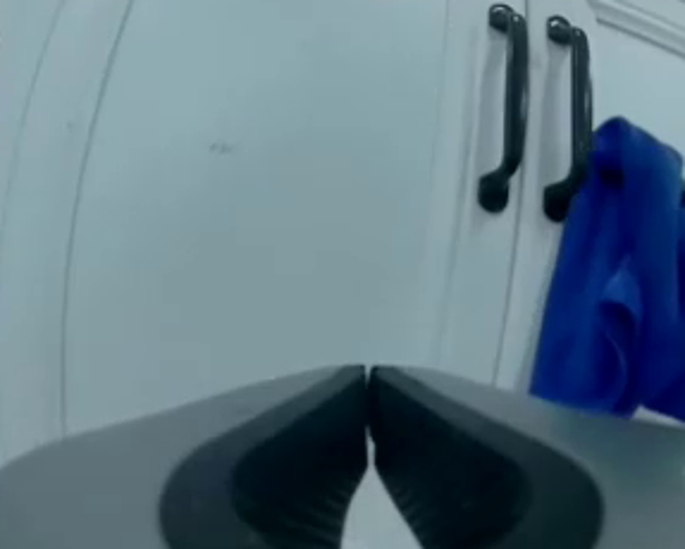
Q1. Which sits closer to the camera, the spot at pixel (230, 349) or the handles at pixel (514, 108), in this frame?
1: the spot at pixel (230, 349)
2: the handles at pixel (514, 108)
A1. 2: the handles at pixel (514, 108)

Q2. Estimate the camera's range to the spot at pixel (144, 187).
1: 17.2 cm
2: 7.9 cm
A2. 1: 17.2 cm

Q3. How far from the spot at pixel (101, 173) is the handles at pixel (514, 108)?
1: 46.0 cm
2: 4.9 cm
3: 21.8 cm
4: 10.3 cm
A3. 3: 21.8 cm

Q4. Depth check: is the spot at pixel (297, 414) in front of the spot at pixel (87, 22) from the camera's point of view?
1: No
2: Yes
A4. 2: Yes

